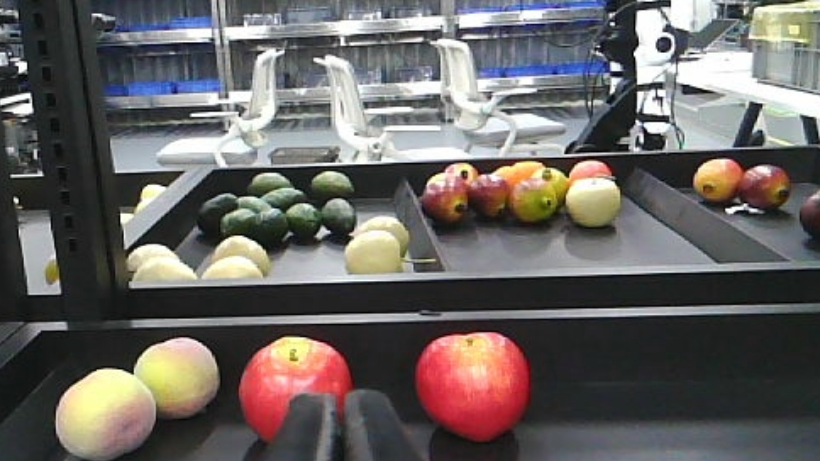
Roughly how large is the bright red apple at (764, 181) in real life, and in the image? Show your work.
Actual size ≈ 7.1 cm
Endpoints: (764, 165), (764, 209)
Size in pixels = 209 - 165 = 44 px
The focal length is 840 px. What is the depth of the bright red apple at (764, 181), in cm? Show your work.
Distance from the camera = focal length · actual size / size in pixels = 840 · 7.1 / 44 = 135.5 cm
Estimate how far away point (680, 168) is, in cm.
155.2
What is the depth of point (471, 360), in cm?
71.1
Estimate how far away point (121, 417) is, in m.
0.707
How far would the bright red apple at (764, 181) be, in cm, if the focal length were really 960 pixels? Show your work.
Distance from the camera = focal length · actual size / size in pixels = 960 · 7.1 / 44 = 154.9 cm
